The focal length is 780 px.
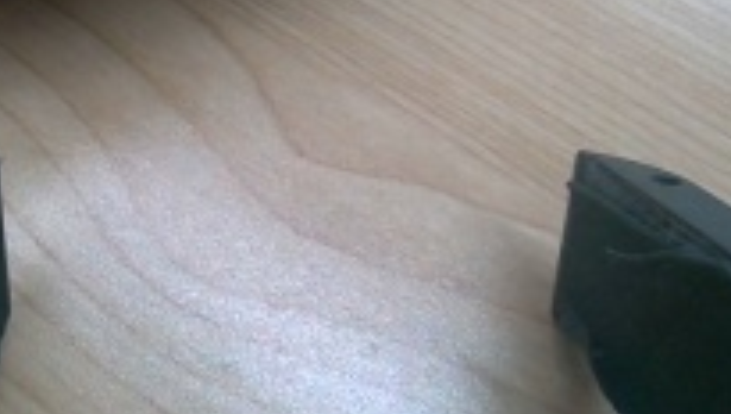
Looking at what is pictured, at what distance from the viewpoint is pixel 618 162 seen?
9.1 centimetres

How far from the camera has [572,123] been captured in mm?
126

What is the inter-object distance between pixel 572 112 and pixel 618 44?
0.017m

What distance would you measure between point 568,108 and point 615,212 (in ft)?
0.145

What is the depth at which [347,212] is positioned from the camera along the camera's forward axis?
113mm

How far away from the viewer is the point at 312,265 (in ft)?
0.355

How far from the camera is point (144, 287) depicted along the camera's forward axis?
0.336 feet

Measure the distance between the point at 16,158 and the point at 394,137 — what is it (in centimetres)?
5.6

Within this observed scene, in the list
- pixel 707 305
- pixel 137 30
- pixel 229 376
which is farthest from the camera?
pixel 137 30

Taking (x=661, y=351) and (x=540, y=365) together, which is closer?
(x=661, y=351)

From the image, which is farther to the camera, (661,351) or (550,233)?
(550,233)

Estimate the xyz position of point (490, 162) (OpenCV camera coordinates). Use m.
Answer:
(0.018, -0.007, 0.120)

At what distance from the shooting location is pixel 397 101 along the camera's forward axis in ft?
0.400

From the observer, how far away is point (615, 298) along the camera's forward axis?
8.8 centimetres

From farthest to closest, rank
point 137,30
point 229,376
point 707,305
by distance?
point 137,30 > point 229,376 > point 707,305

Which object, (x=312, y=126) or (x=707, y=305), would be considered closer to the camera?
(x=707, y=305)

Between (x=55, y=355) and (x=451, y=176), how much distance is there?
6.1cm

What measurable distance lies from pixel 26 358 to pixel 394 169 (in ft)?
0.190

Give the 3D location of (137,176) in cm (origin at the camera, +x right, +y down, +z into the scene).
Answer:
(-3.3, -0.4, 10.9)

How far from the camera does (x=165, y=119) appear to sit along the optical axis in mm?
114

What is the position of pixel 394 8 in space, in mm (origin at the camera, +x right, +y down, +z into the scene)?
(4, -33, 130)

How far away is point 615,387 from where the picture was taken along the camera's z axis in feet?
0.322
